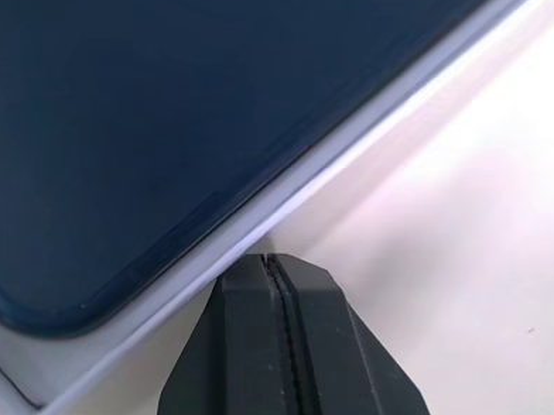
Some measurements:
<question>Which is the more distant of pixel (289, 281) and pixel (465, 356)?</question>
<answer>pixel (465, 356)</answer>
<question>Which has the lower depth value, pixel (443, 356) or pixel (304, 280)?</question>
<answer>pixel (304, 280)</answer>
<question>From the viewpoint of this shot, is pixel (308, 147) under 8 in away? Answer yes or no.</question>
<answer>yes</answer>
